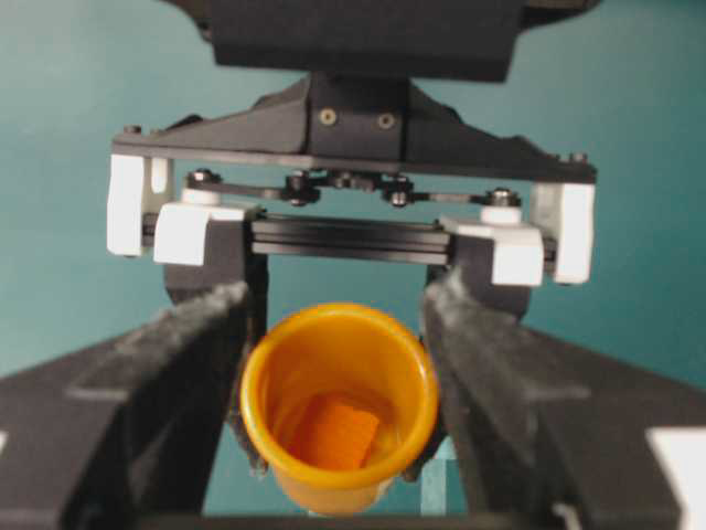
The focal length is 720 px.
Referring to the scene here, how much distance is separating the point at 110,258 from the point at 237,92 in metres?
0.15

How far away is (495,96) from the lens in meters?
0.48

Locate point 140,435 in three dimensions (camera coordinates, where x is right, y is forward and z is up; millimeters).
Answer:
(-27, 94, -21)

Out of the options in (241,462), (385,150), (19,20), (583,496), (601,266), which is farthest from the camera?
(19,20)

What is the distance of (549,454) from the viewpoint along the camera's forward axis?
3.16 inches

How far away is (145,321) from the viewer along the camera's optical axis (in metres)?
0.38

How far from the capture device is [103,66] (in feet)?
1.57

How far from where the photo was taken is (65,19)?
0.50 m

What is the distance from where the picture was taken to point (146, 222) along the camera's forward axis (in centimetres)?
16.5

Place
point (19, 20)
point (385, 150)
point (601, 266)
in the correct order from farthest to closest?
point (19, 20) → point (601, 266) → point (385, 150)

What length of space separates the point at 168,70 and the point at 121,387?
0.42 metres

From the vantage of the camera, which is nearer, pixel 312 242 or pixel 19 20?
pixel 312 242

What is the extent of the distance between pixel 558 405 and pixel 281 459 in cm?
6.6

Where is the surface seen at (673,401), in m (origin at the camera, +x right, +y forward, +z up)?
(0.038, 0.085, -0.015)

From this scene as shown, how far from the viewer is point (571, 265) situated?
0.519ft

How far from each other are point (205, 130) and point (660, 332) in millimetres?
319

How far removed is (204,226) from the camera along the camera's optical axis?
159 millimetres

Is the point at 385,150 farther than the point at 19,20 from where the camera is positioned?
No

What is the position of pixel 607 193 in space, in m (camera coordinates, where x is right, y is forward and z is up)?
(0.161, 0.446, 0.051)

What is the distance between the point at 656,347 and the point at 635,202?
10.0cm

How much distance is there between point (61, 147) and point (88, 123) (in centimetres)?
2.4

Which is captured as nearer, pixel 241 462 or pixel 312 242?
pixel 312 242

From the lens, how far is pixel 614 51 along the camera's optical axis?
1.698 feet
